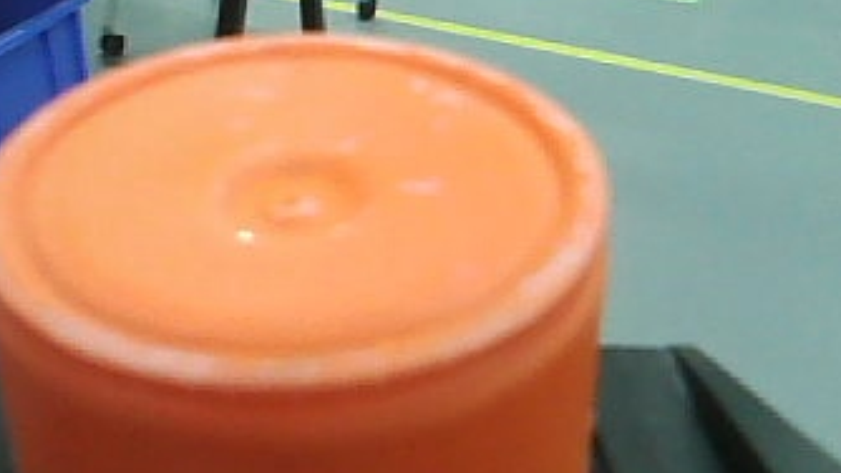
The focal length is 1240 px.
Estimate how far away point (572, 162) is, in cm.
8.6
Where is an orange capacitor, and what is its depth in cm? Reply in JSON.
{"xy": [290, 366], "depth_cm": 7.1}
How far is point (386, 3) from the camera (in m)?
3.156
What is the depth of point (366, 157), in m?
0.088
